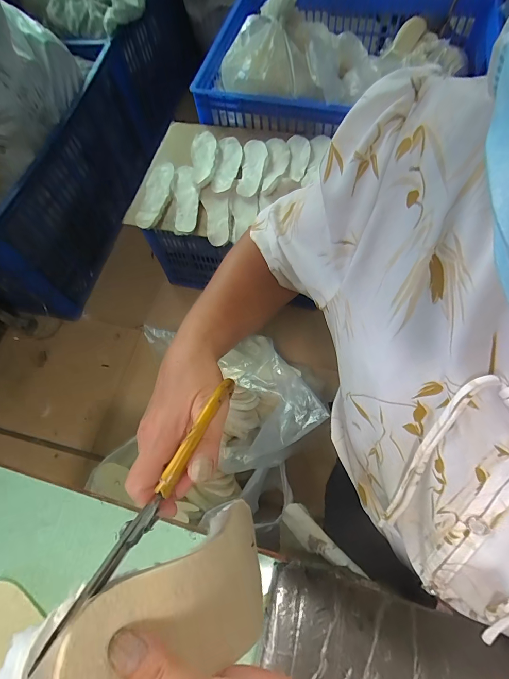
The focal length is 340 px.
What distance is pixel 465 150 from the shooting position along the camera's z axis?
185 mm

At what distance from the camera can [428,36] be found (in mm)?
1266

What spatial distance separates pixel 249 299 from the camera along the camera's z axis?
1.124ft

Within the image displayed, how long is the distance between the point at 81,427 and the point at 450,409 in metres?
1.369

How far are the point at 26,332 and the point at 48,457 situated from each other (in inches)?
20.40

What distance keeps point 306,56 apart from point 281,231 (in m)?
1.099

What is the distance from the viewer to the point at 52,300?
1346mm

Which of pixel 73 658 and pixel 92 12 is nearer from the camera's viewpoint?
pixel 73 658

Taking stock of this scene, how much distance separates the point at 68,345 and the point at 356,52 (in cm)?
145.8

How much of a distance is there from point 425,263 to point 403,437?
0.424 ft

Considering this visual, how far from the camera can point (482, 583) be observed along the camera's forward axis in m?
0.227

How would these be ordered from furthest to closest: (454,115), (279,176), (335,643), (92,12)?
(92,12)
(279,176)
(335,643)
(454,115)

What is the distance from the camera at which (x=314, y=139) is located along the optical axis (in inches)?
45.06

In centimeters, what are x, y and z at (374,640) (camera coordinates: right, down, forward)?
(12.4, 31.2, 35.0)

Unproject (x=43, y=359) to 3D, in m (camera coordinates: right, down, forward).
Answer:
(-0.841, 0.079, 1.345)

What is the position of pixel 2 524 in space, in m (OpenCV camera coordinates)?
(-0.347, 0.255, 0.465)

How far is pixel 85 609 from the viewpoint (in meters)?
0.168

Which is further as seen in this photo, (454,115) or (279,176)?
(279,176)

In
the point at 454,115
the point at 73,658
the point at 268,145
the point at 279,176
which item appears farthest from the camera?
the point at 268,145

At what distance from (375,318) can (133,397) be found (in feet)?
4.357

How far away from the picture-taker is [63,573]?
434mm

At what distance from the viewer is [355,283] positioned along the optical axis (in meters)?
0.268

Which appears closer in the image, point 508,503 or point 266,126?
point 508,503
